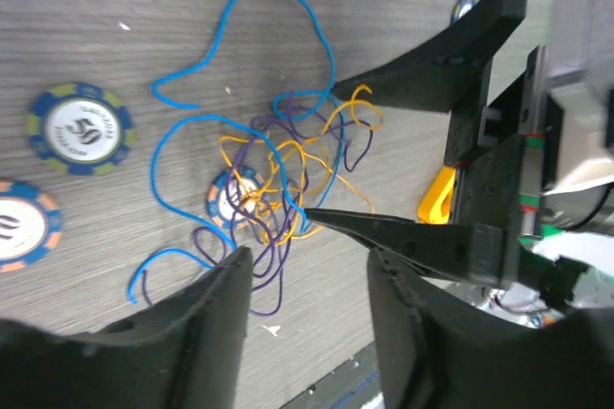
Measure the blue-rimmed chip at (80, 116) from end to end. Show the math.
Physical size ≈ 4.0 cm
Opposite edges: (80, 83), (80, 175)
Apparent size = 175 − 83 = 92 px
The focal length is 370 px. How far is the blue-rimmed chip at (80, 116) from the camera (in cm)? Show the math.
Distance = focal length × physical size ÷ apparent size = 370 × 4.0 ÷ 92 = 16.1 cm
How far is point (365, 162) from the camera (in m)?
0.302
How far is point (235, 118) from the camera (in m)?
0.209
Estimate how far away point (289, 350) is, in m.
0.323
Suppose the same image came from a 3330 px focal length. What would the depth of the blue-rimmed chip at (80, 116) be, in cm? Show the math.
Distance = focal length × physical size ÷ apparent size = 3330 × 4.0 ÷ 92 = 144.8 cm
